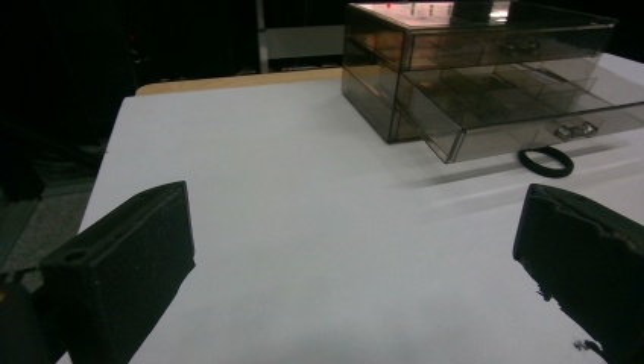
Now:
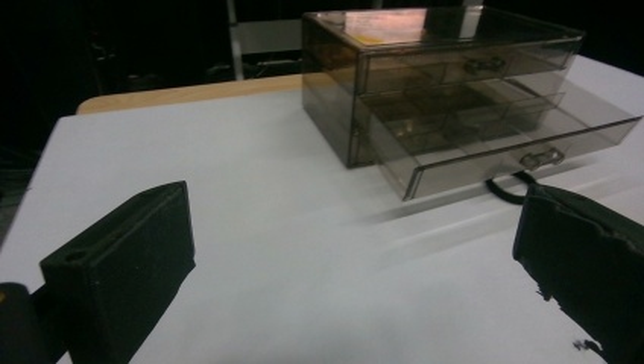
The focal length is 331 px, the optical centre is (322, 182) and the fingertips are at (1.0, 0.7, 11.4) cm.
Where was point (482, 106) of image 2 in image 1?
[516, 88]
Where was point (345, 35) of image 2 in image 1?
[390, 19]
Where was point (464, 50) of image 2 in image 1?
[500, 33]
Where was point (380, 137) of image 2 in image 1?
[422, 109]
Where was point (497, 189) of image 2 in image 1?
[531, 163]
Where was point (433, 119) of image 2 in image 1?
[470, 98]
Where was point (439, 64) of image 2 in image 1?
[477, 46]
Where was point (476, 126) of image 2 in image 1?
[509, 107]
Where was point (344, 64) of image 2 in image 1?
[386, 47]
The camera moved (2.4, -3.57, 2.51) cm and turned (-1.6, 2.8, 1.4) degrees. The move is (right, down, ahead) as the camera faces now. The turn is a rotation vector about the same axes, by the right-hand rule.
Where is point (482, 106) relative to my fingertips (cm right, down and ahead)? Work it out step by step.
In image 1: (516, 88)
Lens distortion: small
With the camera's turn undone = (516, 88) rotated by (1.6, -2.8, -1.4) degrees = (494, 76)
Shift in y = 76 - 106 = -30 px
Pixels from centre = 76 - 182 = -106 px
Depth = (focal length * move down - pixels from centre * move ahead) / shift = (331 * (-3.57) - (-106) * 2.51) / (-30) = (-1181.67 - (-266.06)) / (-30) = -915.61 / (-30) = 30.5 cm
Right of the camera: about 14.9 cm
Down from the camera: about -7.0 cm
Offset = (right, down, depth) - fingertips = (14.9, -7.0, 30.5) - (1.0, 0.7, 11.4) = (13.9, -7.7, 19.1) cm
Would the fingertips close on that exact spot? no
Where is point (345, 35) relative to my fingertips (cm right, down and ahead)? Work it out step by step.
In image 1: (390, 19)
Lens distortion: small
With the camera's turn undone = (390, 19) rotated by (1.6, -2.8, -1.4) degrees = (370, 7)
Shift in y = 7 - 35 = -28 px
Pixels from centre = 7 - 182 = -175 px
Depth = (focal length * move down - pixels from centre * move ahead) / shift = (331 * (-3.57) - (-175) * 2.51) / (-28) = (-1181.67 - (-439.25)) / (-28) = -742.42 / (-28) = 26.5 cm
Right of the camera = (x - centre x) * depth / focal length = (345 - 322) * 26.5 / 331 = 1.8 cm
Down from the camera = (y - centre y) * depth / focal length = (35 - 182) * 26.5 / 331 = -11.8 cm
Offset = (right, down, depth) - fingertips = (1.8, -11.8, 26.5) - (1.0, 0.7, 11.4) = (0.8, -12.5, 15.1) cm
Would the fingertips close on that exact spot? no
